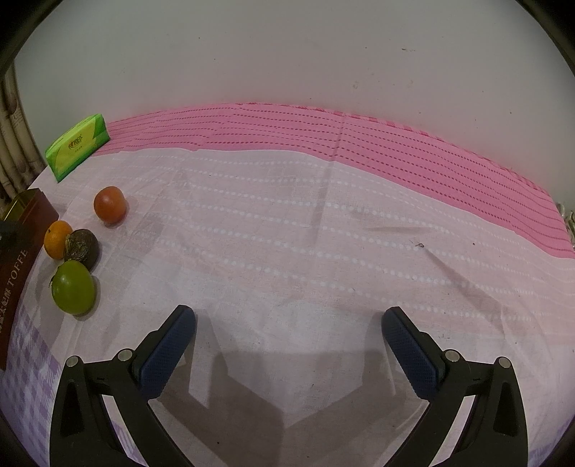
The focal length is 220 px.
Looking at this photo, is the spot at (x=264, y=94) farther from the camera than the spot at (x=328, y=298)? Yep
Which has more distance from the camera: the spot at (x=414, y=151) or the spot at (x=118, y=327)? The spot at (x=414, y=151)
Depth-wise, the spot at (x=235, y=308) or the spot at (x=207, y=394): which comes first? The spot at (x=207, y=394)
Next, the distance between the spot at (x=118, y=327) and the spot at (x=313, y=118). 30.3 cm
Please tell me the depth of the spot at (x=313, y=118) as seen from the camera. 25.7 cm
